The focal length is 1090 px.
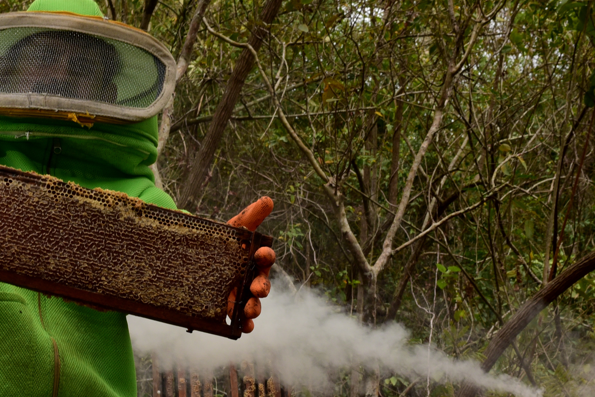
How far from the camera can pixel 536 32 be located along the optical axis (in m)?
6.84

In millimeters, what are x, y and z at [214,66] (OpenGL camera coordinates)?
(-582, 914, -7628)

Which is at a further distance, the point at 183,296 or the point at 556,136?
the point at 556,136

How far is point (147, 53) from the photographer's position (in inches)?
109

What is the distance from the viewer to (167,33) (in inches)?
287

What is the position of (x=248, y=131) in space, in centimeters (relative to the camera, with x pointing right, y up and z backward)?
(-38, 51, -842)

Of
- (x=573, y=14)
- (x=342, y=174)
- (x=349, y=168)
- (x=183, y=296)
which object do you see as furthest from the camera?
(x=349, y=168)

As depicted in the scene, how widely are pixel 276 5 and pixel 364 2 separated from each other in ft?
3.26

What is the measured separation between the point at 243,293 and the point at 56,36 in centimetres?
79

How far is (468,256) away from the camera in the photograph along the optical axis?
8076 millimetres

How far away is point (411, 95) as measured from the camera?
275 inches

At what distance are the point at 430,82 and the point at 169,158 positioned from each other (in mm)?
2133

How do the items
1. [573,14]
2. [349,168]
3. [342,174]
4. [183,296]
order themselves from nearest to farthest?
[183,296] → [573,14] → [342,174] → [349,168]

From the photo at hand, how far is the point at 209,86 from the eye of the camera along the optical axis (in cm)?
783

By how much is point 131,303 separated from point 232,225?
0.34 meters

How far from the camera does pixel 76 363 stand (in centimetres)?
249

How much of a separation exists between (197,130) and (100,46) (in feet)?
17.6

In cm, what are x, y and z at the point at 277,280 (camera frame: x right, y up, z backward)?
(-14, -55, -738)

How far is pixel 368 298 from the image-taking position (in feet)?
19.7

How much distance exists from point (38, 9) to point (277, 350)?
7.92 ft

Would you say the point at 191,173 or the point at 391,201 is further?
the point at 391,201

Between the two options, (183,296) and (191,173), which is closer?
(183,296)

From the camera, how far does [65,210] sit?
2346 millimetres
